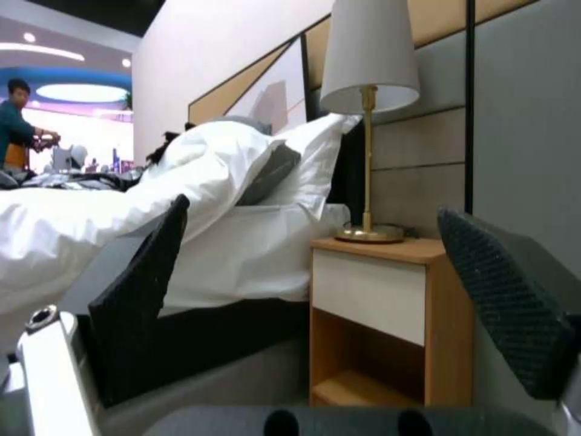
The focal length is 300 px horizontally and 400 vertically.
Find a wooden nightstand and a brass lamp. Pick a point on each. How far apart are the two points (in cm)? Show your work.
Wooden nightstand: at (392, 313), depth: about 72.2 cm
Brass lamp: at (370, 77), depth: about 77.4 cm
Difference in the image plane: about 45.5 cm
Depth difference = 77.4 - 72.2 = 5.2 cm
Straight-line distance = sqrt(difference in the image plane^2 + depth difference^2) = sqrt(45.5^2 + 5.2^2) = 45.8 cm
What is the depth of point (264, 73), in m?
1.492
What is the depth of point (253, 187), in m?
0.972
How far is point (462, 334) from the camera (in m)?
0.798
